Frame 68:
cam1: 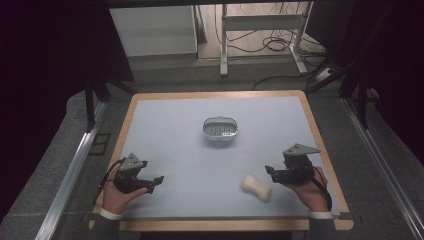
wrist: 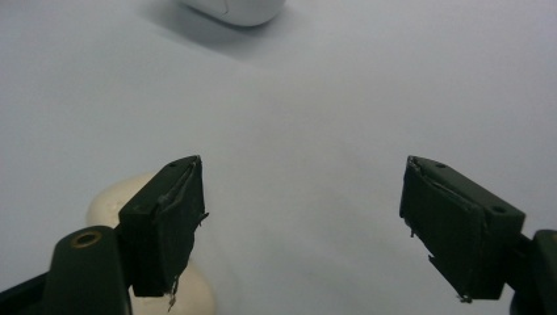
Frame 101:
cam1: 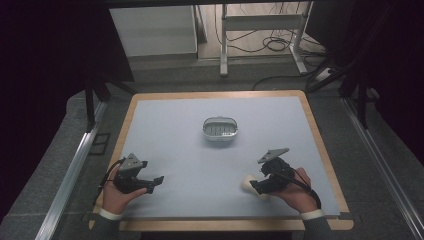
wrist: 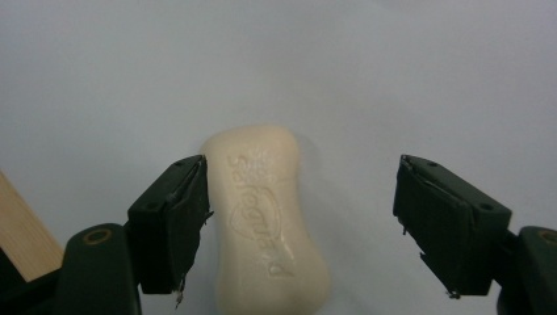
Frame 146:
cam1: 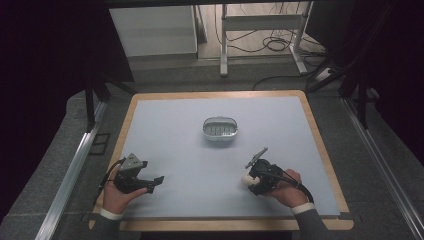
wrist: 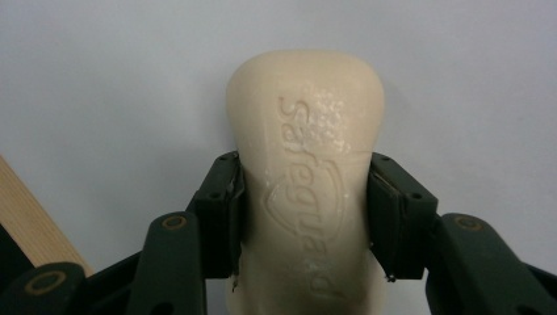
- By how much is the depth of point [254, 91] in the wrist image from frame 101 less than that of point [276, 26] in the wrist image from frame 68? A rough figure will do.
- 9 cm.
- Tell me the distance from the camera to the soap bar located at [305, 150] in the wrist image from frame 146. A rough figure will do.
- Roughly 8 cm.
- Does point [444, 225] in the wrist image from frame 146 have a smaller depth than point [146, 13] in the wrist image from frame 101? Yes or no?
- Yes.
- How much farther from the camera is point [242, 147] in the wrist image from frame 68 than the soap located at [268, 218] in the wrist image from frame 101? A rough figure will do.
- 7 cm.
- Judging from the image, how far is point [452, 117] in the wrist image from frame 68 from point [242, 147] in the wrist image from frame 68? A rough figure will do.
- Roughly 16 cm.
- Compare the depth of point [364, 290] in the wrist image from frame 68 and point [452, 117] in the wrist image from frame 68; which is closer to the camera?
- Point [364, 290] in the wrist image from frame 68.
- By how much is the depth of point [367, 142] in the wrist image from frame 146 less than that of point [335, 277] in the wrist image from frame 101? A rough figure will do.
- 6 cm.
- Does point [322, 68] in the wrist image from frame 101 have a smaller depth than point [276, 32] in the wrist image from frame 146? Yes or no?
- No.
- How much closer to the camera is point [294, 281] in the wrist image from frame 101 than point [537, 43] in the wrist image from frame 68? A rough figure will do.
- 14 cm.
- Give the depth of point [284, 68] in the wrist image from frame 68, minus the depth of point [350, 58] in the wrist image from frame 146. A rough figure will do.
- 15 cm.
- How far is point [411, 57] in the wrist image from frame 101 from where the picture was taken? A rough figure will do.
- Roughly 18 cm.
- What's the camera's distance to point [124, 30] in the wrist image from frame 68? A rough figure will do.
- Roughly 26 cm.
